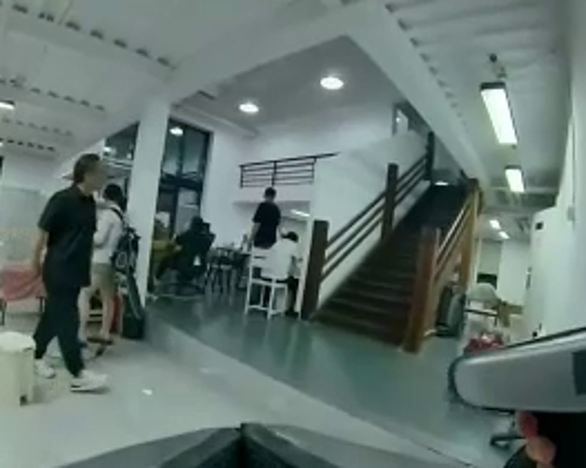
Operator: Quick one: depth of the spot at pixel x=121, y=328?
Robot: 3.18 m
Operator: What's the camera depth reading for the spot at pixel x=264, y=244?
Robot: 4.37 m
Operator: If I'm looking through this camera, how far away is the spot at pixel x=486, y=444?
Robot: 1.55 m
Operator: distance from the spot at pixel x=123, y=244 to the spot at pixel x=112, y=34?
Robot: 1.98 m
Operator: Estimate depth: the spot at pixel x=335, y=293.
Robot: 4.62 m
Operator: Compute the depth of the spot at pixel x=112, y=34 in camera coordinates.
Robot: 2.58 m
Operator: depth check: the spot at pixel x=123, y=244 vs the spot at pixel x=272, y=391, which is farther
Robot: the spot at pixel x=123, y=244
